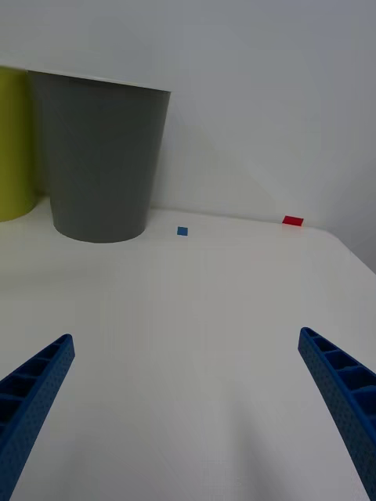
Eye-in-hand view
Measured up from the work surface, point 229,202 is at 3.4 cm.
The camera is 22.5 cm above the work surface.
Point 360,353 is 0.0 cm above the work surface.
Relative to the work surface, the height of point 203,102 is 22.2 cm.
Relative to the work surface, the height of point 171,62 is 27.6 cm.
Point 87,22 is 31.3 cm above the work surface.
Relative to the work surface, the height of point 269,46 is 32.4 cm.
